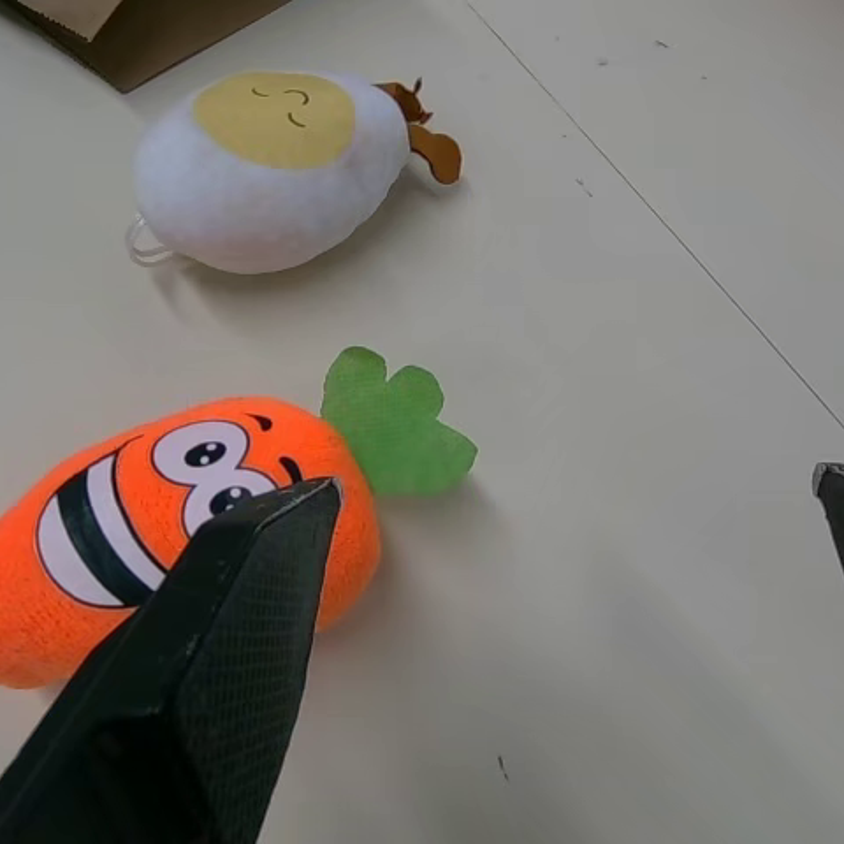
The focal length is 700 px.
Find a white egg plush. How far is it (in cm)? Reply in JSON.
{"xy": [268, 166], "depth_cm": 22.5}
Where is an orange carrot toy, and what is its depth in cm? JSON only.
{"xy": [92, 540], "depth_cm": 15.2}
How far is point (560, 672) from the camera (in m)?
0.220
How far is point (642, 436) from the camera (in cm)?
27.1
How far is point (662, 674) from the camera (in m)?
0.226
